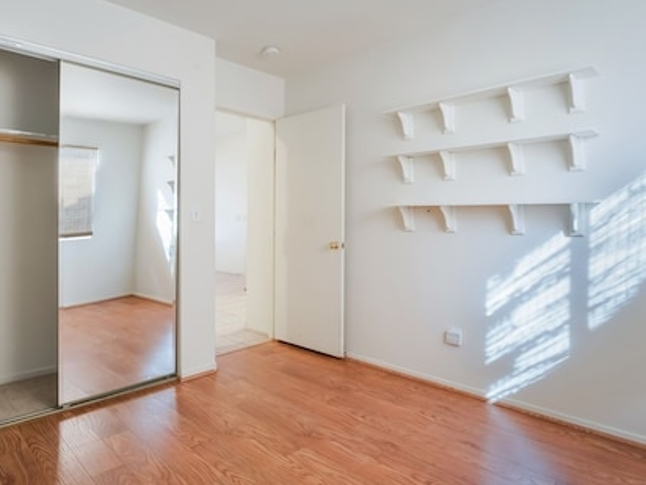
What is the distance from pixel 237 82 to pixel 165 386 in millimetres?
2585

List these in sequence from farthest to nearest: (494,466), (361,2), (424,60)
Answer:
1. (424,60)
2. (361,2)
3. (494,466)

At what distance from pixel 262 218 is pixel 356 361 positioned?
1660mm

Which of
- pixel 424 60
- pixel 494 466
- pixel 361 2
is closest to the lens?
pixel 494 466

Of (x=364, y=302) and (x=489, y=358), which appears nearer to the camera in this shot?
(x=489, y=358)

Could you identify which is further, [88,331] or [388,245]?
[388,245]

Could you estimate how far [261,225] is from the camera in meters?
4.23

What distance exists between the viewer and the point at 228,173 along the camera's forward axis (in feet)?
26.5

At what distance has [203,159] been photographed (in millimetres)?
3056

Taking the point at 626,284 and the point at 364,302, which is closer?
the point at 626,284

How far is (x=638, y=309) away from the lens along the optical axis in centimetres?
242

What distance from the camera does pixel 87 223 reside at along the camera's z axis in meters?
2.56

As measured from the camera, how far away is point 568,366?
2.64 metres

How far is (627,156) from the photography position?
2396 millimetres

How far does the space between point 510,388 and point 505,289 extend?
24.8 inches

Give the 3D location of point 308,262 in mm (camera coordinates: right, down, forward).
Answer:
(-159, 178, 3814)

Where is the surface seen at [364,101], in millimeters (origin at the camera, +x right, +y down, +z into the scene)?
(331, -1196, 3460)

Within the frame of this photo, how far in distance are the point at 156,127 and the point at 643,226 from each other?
302cm

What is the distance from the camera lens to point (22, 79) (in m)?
2.64

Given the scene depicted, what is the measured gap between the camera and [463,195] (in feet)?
9.73

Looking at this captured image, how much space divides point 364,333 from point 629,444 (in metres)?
1.72

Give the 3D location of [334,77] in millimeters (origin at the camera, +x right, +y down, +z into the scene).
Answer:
(87, -1483, 3643)

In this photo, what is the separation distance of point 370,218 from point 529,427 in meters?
1.74
